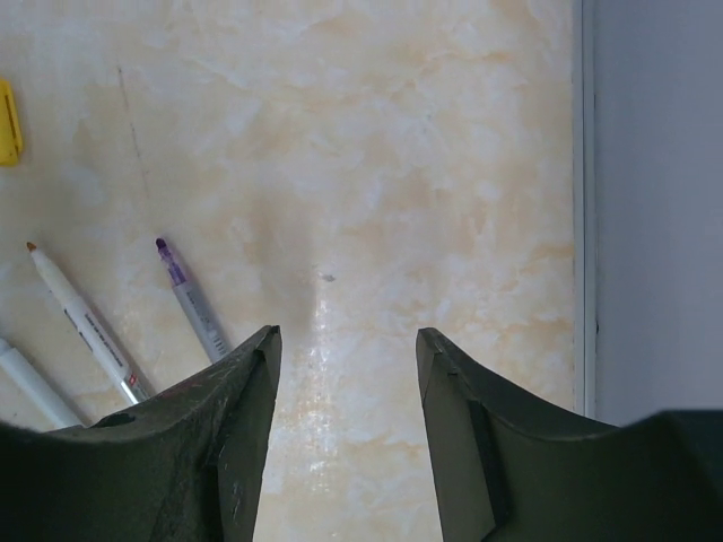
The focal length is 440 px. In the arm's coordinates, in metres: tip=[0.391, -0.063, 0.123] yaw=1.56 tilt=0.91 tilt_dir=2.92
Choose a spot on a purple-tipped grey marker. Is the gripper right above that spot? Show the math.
Purple-tipped grey marker: at (194, 305)
Spot straight below the gripper: (302, 311)
Gap right in the image ≈ -0.058 m
Gap up in the image ≈ 0.004 m
Image right, in the arm's axes = (cos(yaw), sin(yaw)) = (cos(1.56), sin(1.56)) = (0.011, 1.000)
Image up, in the arm's axes = (-sin(yaw), cos(yaw)) = (-1.000, 0.011)
Move = gap right · image right + gap up · image up = -0.058 · (0.011, 1.000) + 0.004 · (-1.000, 0.011) = (-0.005, -0.058) m
New position = tip + move = (0.391, -0.063) + (-0.005, -0.058) = (0.386, -0.121) m
Distance to move = √((-0.005)² + (-0.058)²) = 0.058 m
Lined up (within 0.02 m)? 0.058 ≥ 0.02, so no
